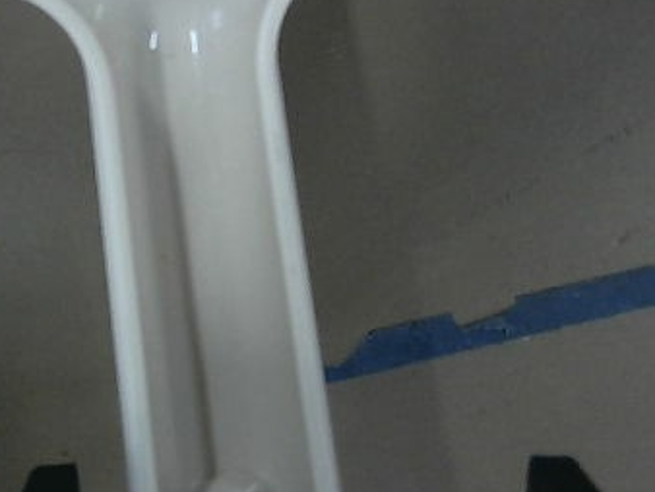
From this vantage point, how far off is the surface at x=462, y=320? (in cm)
22.1

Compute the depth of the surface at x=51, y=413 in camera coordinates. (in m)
0.205

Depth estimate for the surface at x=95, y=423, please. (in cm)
20.7

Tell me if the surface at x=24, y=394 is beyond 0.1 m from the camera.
Yes

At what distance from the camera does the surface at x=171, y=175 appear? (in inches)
5.5

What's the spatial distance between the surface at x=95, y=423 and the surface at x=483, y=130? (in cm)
11.3

